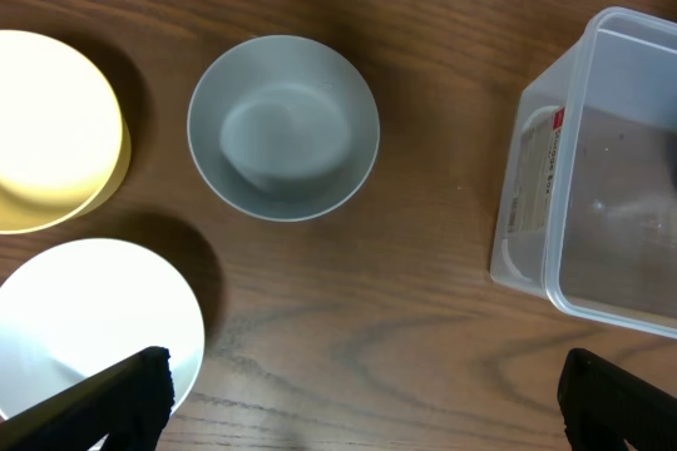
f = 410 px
Suppose the planner flips the frame vertically. Which side, right or left, holds the white bowl at <94, 302>?
Answer: left
Would shoving the white bowl at <94, 302> rightward bring it closer to the middle of the picture?
Answer: yes
Scanning the photo from its right edge to its left, does the centre come before or after the yellow bowl at <44, 148>?
Answer: before
